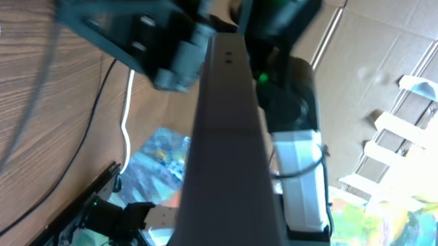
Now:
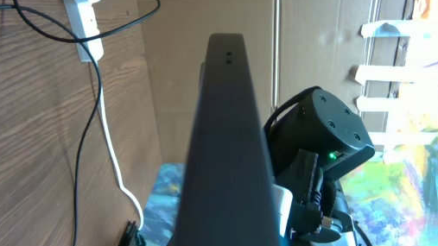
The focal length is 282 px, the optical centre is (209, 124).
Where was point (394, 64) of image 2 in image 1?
[416, 124]
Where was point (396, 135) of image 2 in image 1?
[387, 190]
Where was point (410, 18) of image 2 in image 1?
out of view
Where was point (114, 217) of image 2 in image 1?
[104, 151]
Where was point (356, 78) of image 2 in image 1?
[375, 123]
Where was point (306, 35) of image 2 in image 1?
[348, 62]
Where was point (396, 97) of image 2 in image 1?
[403, 155]
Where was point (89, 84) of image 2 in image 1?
hidden
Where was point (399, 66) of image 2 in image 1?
[420, 127]
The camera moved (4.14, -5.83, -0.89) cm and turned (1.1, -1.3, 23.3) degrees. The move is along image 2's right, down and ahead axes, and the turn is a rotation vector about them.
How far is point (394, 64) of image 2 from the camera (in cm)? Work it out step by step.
Same point in image 1: (416, 124)
Lens distortion: small
Corrected for the turn = (416, 124) rotated by (-1.1, 1.3, -23.3) degrees = (409, 45)
Parallax in y = 45 - 64 = -19 px
Pixels from centre = 45 - 124 = -79 px
Depth = (focal length · move down - pixels from centre · move ahead) / parallax = (282 · (-5.83) - (-79) · (-0.89)) / (-19) = (-1644.06 - 70.31) / (-19) = -1714.37 / (-19) = 90.2 cm
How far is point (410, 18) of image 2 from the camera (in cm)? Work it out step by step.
Same point in image 1: out of view, so can't triangulate
Depth by eye ≈ 84.7 cm
